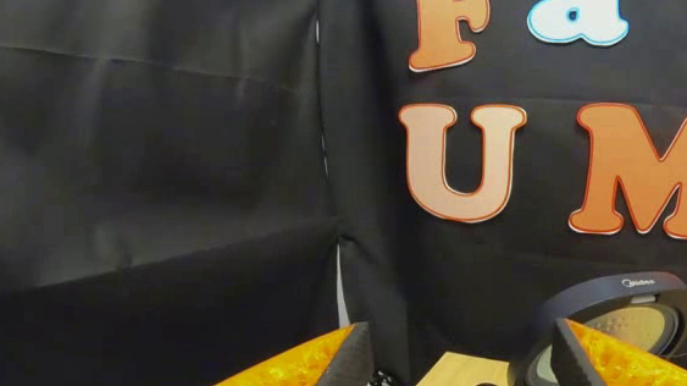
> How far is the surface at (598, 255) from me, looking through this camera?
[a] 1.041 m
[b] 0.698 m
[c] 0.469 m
b
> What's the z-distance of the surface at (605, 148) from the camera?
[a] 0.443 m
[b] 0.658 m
b
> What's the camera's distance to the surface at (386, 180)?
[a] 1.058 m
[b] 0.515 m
a
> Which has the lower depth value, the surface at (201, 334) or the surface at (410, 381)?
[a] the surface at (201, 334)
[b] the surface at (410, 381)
a
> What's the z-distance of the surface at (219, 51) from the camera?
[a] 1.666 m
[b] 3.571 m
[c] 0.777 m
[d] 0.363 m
c
